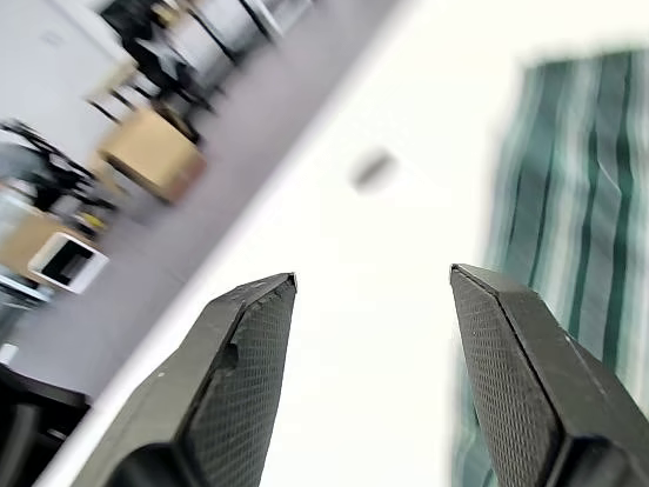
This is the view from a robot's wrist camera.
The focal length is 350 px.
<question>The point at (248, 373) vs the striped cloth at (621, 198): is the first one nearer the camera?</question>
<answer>yes</answer>
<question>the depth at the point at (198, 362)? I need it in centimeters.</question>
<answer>6.2 cm</answer>
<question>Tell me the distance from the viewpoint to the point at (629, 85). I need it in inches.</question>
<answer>10.1 in</answer>
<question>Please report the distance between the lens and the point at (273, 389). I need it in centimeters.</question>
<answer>8.3 cm</answer>
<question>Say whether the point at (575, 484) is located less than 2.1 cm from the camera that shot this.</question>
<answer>no</answer>
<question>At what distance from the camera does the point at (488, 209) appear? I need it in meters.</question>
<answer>0.266 m</answer>
